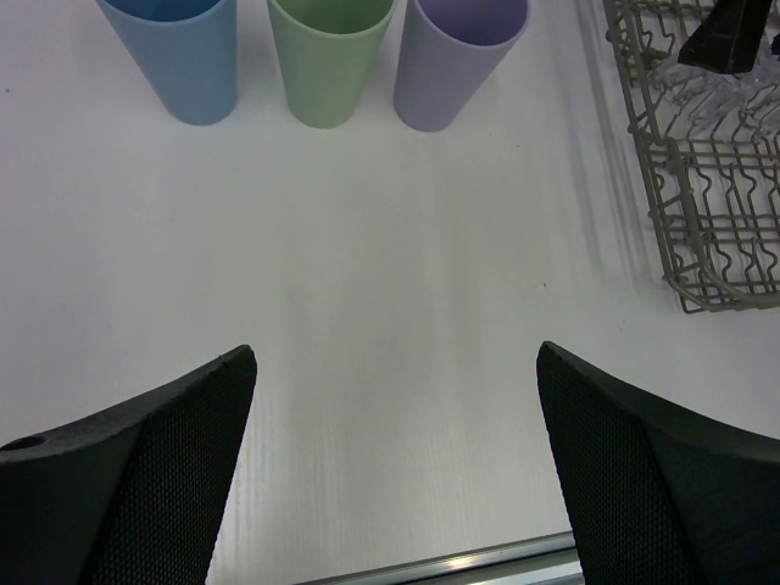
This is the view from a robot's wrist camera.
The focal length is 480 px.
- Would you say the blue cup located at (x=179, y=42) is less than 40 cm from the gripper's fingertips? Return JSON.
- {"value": true}
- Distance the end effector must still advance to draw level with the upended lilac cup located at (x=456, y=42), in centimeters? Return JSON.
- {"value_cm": 24.8}
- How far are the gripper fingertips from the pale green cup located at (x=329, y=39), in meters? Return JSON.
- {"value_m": 0.235}
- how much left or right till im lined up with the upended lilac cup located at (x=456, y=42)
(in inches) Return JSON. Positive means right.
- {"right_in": 1.6}
